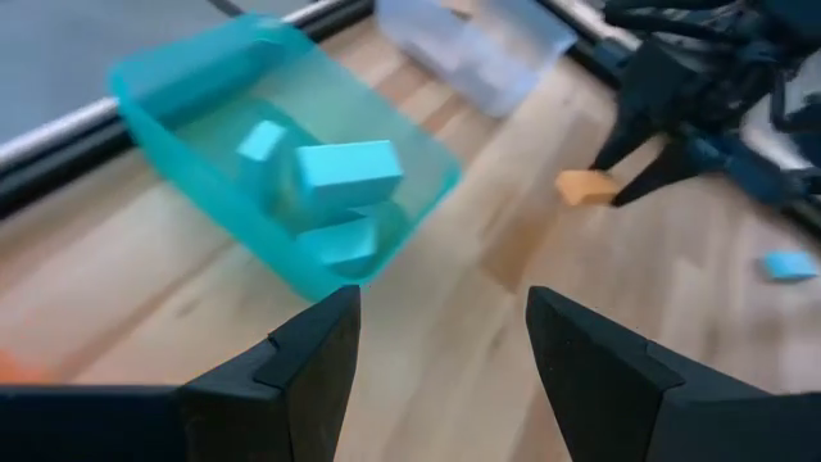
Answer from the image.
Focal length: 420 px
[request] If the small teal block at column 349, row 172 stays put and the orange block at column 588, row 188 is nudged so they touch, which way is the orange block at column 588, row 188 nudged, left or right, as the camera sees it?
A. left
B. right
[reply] A
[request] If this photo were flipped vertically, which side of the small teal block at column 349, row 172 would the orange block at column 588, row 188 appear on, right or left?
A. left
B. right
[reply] B
